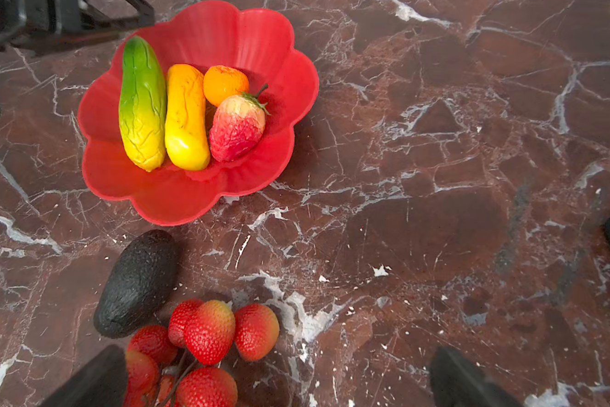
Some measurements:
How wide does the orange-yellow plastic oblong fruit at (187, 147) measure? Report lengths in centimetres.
Looks like 3.9 cm.
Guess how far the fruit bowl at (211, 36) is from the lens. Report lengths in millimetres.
It's about 377 mm away.
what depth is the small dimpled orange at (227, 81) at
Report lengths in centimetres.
The depth is 32.6 cm.
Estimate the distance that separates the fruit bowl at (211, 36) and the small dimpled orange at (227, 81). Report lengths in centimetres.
Roughly 8.8 cm.
